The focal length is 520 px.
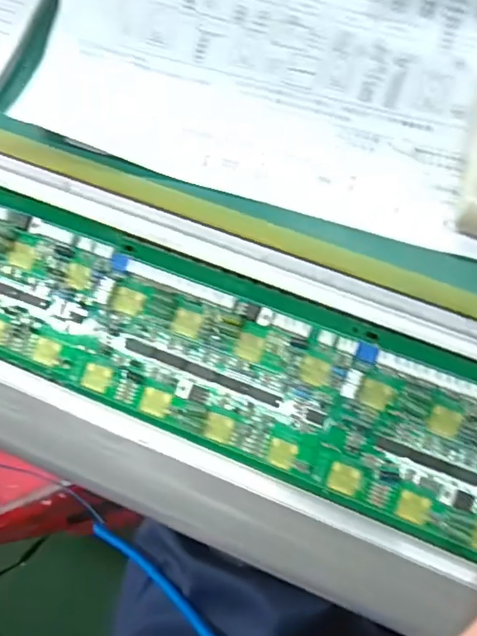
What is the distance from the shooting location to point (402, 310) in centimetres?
28.9

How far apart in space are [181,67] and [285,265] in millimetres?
137

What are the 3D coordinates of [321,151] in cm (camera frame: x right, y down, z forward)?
(4.8, -9.2, 31.2)

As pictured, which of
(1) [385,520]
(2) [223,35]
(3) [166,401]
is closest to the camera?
(1) [385,520]

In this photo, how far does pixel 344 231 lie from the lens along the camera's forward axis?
30.5cm

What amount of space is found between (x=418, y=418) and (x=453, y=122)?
0.167 metres

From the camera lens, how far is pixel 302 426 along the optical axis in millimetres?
290

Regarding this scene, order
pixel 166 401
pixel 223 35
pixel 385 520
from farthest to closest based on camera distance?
pixel 223 35 > pixel 166 401 > pixel 385 520

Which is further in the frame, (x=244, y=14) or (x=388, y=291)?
(x=244, y=14)

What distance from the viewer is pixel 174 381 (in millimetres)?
304

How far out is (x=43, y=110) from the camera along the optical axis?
325 millimetres

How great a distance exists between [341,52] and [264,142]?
0.230 ft

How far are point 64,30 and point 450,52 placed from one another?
228 millimetres

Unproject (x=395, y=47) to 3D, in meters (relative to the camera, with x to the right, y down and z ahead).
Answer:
(0.091, -0.152, 0.320)

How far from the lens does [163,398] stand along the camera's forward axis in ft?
0.999

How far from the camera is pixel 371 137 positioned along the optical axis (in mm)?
311

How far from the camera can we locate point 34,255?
1.098 feet

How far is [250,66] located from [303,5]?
0.149 ft

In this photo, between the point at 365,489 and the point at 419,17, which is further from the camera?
the point at 419,17

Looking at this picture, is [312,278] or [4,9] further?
[4,9]

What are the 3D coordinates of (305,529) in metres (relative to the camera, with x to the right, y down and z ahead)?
(0.037, 0.116, 0.272)

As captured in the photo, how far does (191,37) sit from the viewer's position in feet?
1.100

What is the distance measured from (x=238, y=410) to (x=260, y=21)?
22.9 centimetres
